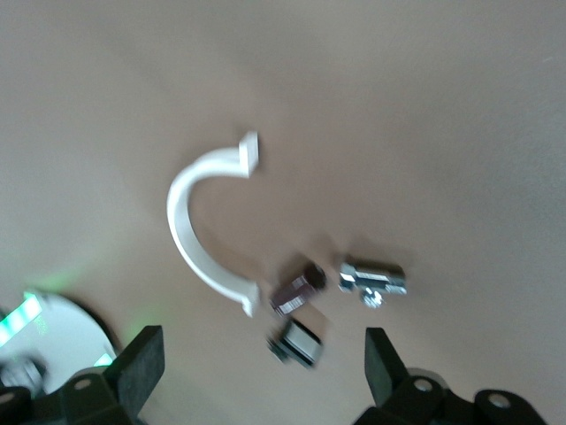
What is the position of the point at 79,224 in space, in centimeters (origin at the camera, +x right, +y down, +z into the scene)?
(-26.4, 1.0, 43.6)

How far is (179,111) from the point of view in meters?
0.304

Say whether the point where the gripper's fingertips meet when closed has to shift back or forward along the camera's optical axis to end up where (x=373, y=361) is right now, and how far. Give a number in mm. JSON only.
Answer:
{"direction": "back", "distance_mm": 27}

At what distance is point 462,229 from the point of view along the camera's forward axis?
27.6 cm

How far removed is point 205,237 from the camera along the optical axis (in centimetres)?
37.4

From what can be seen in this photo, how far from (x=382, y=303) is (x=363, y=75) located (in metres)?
0.216

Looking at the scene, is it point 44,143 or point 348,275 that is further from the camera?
point 44,143

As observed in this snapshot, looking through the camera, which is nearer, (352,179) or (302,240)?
(352,179)

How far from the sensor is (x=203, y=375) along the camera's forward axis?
53.3cm

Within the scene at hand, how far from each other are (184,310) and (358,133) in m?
0.333

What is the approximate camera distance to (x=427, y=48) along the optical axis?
8.68 inches

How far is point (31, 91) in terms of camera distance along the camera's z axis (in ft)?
1.139

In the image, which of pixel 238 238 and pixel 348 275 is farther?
pixel 238 238

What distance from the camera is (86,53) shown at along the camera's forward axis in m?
0.304

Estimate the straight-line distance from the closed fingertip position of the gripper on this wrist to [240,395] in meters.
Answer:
0.427

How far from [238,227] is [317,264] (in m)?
0.089

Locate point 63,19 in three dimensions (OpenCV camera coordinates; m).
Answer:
(-0.192, -0.170, 0.294)

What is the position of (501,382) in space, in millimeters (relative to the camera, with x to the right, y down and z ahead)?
(220, 169, 346)

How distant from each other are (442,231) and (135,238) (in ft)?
1.111

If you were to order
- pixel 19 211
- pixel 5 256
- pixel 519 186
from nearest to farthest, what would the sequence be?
pixel 519 186 → pixel 19 211 → pixel 5 256

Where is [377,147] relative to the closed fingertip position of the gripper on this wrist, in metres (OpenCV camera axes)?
(0.081, -0.115, 0.100)

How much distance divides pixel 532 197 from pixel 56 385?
616mm

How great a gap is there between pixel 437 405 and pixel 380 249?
22.0 cm

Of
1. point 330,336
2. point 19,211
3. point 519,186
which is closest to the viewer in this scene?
point 519,186

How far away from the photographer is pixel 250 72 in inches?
10.46

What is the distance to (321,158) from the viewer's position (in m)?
0.284

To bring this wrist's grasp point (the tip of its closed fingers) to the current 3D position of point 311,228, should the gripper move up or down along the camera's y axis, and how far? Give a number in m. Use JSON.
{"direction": "up", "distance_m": 0.050}
